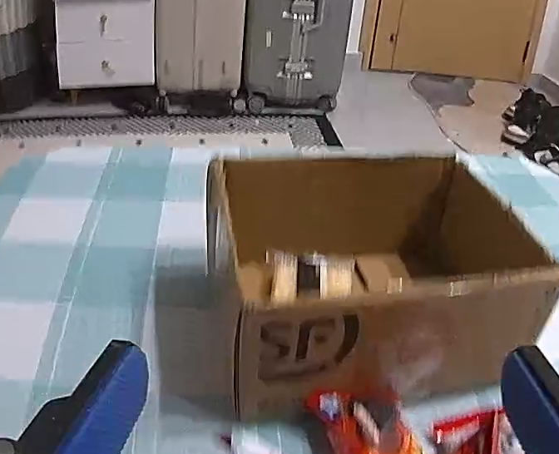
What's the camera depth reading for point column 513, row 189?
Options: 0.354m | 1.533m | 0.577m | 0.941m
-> 0.577m
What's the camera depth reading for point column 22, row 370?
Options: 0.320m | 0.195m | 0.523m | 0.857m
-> 0.320m
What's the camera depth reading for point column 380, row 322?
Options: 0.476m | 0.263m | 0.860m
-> 0.263m
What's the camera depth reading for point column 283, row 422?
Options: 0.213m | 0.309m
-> 0.309m
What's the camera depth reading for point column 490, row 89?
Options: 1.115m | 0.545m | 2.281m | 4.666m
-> 2.281m
